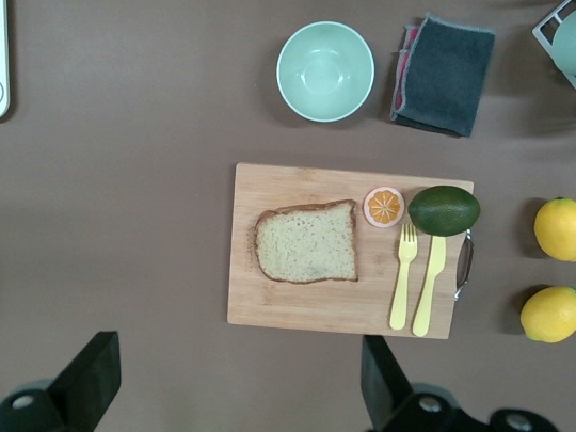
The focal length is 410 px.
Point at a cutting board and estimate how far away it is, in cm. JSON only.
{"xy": [329, 305], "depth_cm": 60.2}
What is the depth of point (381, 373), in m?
0.12
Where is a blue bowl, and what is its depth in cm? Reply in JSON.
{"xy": [324, 70], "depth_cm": 54.0}
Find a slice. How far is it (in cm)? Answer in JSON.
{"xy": [305, 245], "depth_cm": 56.6}
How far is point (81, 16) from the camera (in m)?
0.55
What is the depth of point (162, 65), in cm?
56.0
